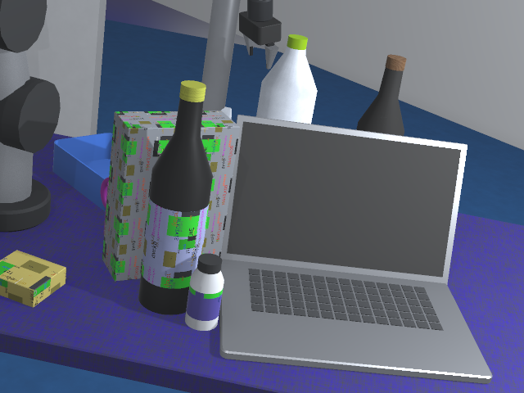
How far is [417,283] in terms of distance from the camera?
47.55 inches

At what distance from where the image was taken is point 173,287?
103.5 cm

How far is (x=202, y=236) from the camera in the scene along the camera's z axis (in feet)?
3.384

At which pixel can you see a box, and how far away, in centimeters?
(29,277), 103.2 centimeters

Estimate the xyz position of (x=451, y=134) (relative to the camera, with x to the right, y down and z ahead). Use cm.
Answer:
(105.5, -34.4, 450.1)

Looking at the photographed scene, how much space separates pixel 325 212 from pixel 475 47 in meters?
3.630

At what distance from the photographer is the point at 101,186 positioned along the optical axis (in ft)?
4.103

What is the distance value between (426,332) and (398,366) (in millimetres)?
102

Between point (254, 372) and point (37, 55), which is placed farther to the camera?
point (37, 55)

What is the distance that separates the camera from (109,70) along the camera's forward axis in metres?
4.599

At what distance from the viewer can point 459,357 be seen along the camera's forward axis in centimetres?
104.5

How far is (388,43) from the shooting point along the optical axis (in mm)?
4956

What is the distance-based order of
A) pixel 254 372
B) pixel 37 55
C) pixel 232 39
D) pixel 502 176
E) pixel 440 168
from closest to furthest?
pixel 254 372 → pixel 440 168 → pixel 232 39 → pixel 37 55 → pixel 502 176

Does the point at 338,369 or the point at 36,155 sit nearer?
the point at 338,369

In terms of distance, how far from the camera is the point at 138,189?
1058 millimetres

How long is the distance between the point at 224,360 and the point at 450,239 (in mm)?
427

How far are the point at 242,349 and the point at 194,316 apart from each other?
8.0 centimetres

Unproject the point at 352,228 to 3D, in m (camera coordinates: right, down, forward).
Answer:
(0.134, 0.048, 1.200)
